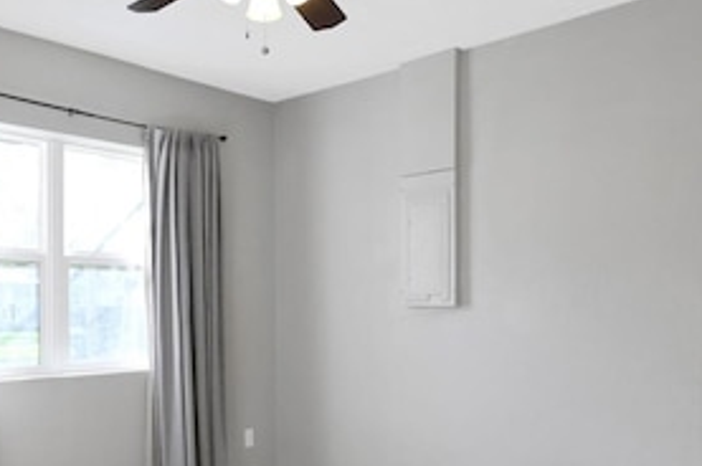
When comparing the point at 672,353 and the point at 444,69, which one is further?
the point at 444,69

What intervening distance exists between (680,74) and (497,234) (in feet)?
3.48

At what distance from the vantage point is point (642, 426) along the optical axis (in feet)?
11.4

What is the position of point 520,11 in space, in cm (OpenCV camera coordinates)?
(76, -101, 373)

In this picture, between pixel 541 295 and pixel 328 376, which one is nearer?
pixel 541 295

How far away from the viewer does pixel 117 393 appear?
395 centimetres

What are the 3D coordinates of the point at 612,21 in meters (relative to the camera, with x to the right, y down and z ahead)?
(1.17, -0.95, 3.75)

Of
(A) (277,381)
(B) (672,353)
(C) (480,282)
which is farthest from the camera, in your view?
(A) (277,381)

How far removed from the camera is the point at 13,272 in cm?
360

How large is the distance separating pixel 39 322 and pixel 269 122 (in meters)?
2.13

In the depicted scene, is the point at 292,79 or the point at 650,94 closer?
the point at 650,94

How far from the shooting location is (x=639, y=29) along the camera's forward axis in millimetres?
3672

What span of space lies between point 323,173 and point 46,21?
1922mm

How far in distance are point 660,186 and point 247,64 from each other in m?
2.22

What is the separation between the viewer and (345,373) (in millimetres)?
4587

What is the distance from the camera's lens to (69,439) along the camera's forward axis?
3671 millimetres

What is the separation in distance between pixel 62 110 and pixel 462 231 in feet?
7.34

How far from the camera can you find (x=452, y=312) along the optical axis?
13.6 ft

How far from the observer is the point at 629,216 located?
3619 mm

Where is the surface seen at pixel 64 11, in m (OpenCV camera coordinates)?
(-1.35, -1.03, 3.42)

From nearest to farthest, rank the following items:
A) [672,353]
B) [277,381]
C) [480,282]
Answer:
[672,353]
[480,282]
[277,381]

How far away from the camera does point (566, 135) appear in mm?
3838

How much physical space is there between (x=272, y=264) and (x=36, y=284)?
171cm
